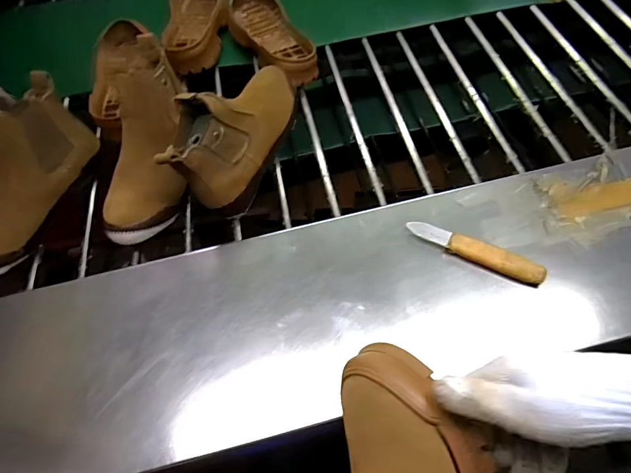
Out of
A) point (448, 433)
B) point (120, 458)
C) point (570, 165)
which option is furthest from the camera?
point (570, 165)

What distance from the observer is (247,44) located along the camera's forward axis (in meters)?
0.749

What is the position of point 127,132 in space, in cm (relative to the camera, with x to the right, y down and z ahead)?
(-25.9, -14.4, 57.1)

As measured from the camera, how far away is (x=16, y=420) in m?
0.434

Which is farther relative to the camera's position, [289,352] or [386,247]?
[386,247]

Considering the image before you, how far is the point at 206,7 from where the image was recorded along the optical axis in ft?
2.822

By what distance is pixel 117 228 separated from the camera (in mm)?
529

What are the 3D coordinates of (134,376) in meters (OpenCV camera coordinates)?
(-0.194, 0.151, 0.435)

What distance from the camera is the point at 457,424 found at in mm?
297

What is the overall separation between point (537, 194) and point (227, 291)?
41.3 centimetres

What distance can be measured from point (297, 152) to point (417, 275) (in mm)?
674

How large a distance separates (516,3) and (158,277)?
0.847 m

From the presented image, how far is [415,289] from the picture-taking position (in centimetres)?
45.5

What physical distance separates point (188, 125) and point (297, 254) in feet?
0.728

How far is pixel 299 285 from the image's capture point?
0.475 m

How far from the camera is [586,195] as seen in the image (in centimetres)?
49.8

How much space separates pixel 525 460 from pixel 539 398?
0.084 meters

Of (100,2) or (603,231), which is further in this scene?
(100,2)

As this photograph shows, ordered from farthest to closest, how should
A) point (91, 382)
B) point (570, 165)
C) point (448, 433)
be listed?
1. point (570, 165)
2. point (91, 382)
3. point (448, 433)

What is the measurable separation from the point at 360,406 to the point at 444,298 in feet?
0.584

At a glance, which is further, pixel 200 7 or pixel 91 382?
pixel 200 7

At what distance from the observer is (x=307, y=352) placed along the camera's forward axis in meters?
0.428

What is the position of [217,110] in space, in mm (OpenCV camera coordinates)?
(-121, -157, 512)
